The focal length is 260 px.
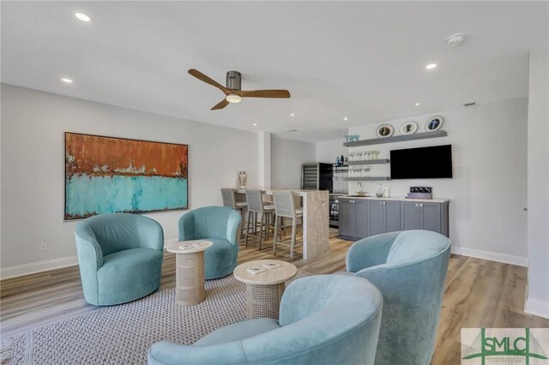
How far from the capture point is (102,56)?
264cm

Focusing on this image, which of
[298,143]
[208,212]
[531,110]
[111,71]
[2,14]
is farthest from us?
[298,143]

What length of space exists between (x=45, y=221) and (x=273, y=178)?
4.89 metres

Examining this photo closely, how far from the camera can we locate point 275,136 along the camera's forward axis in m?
7.22

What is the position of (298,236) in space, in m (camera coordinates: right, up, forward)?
(0.53, -1.20, 5.72)

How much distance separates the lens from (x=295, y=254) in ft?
14.3

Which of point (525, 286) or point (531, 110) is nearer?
point (531, 110)

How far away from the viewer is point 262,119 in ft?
17.1

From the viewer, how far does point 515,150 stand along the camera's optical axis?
3.93 m

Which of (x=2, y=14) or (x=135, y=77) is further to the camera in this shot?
(x=135, y=77)

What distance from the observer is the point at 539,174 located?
2.48 m

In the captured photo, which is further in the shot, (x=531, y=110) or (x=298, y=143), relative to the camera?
(x=298, y=143)

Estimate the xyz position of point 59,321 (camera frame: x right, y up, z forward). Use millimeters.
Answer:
(-1934, -1254, 2303)

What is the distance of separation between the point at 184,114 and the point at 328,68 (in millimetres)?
3030

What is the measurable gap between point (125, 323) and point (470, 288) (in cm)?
374

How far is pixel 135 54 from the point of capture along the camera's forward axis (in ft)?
8.53

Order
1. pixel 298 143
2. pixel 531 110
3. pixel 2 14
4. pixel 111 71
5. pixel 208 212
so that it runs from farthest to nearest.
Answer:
pixel 298 143 > pixel 208 212 > pixel 111 71 > pixel 531 110 > pixel 2 14

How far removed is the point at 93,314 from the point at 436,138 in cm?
562

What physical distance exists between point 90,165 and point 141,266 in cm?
229

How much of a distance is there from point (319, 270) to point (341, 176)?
174 inches

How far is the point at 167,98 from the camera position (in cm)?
392

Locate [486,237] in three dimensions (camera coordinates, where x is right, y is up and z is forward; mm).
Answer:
(3465, -903, 4176)

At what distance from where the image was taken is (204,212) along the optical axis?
366cm
